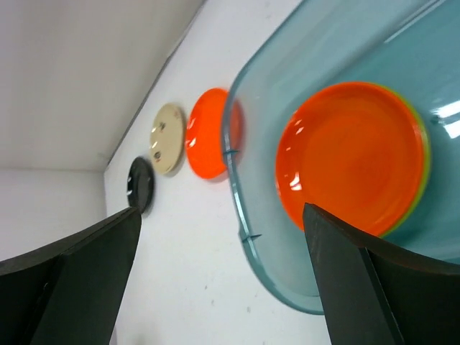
the orange plate seen at (350, 157) L/R of the gripper: Right.
the orange plate seen at (350, 157) along-axis offset from the jaw tips: 3.6 inches.
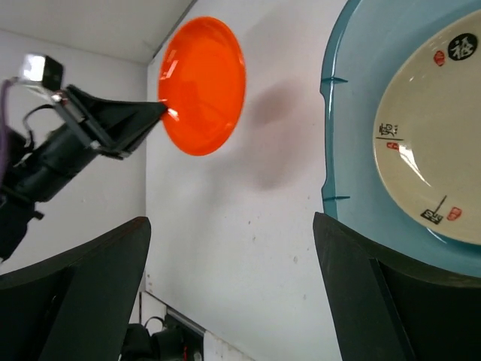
the orange plate seen at (203, 69) L/R of the gripper: Left.
the orange plate seen at (203, 69) along-axis offset from the jaw tips: 8.6 inches.
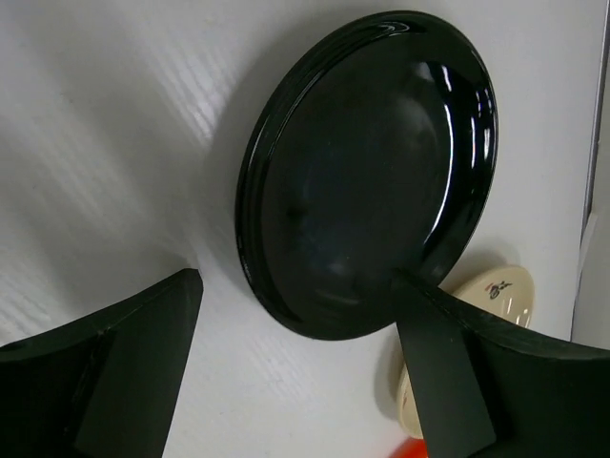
the black plate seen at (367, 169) L/R of the gripper: Right.
the black plate along-axis offset from the jaw tips: 1.9 inches.
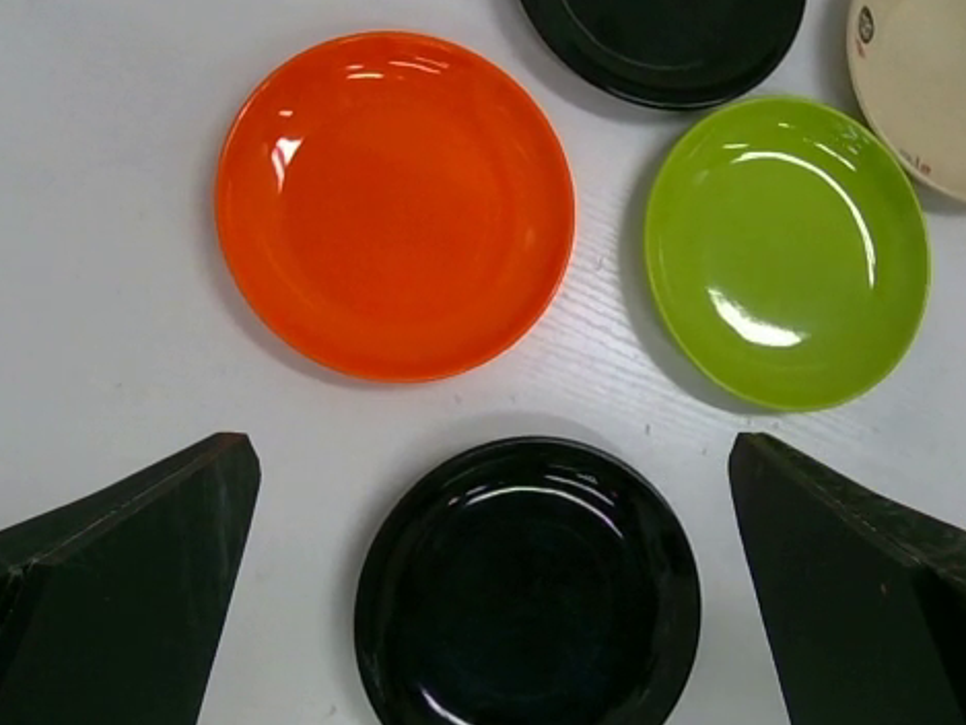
the green plate seen at (787, 235) L/R of the gripper: Right.
the orange plate seen at (398, 194) along-axis offset from the jaw tips: 7.7 inches.
